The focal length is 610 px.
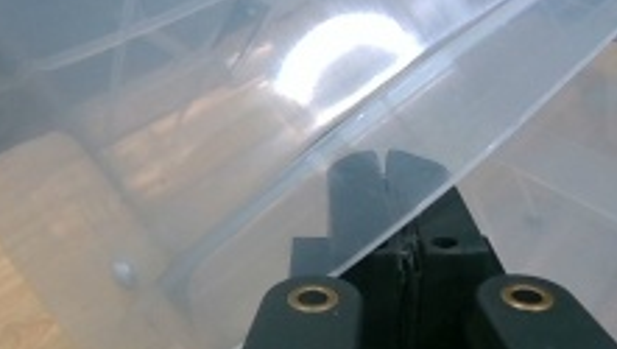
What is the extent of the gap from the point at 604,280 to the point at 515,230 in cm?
6.1

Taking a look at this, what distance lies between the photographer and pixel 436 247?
8.6cm

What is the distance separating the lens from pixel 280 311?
2.97 inches

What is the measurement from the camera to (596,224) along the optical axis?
0.39 m

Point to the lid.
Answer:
(305,60)

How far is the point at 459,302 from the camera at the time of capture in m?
0.09

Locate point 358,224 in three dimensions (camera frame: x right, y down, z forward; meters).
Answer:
(0.008, 0.008, 0.094)

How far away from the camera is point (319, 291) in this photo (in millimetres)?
80

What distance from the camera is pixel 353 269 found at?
0.290 ft

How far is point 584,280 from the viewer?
0.36 m

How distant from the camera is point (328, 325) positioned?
0.237 ft

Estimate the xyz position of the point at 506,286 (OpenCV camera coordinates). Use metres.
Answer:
(0.026, 0.015, 0.078)

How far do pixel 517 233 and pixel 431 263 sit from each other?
32.1 centimetres
